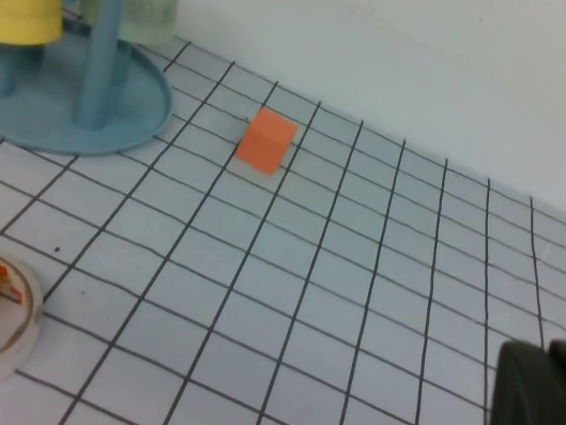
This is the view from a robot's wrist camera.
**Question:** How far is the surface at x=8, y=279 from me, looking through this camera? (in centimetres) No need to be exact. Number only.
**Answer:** 33

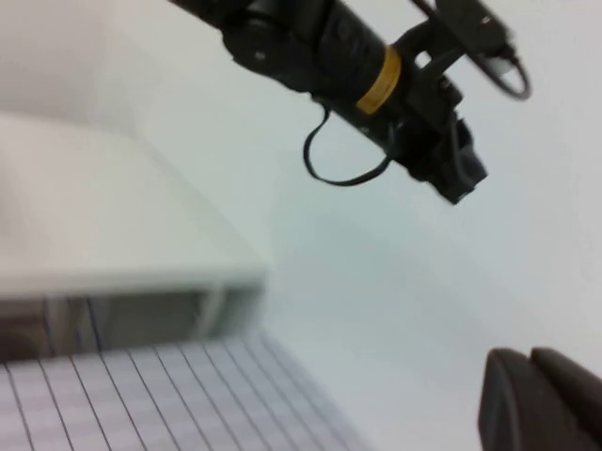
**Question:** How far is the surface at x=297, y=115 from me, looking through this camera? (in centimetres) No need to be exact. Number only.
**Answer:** 93

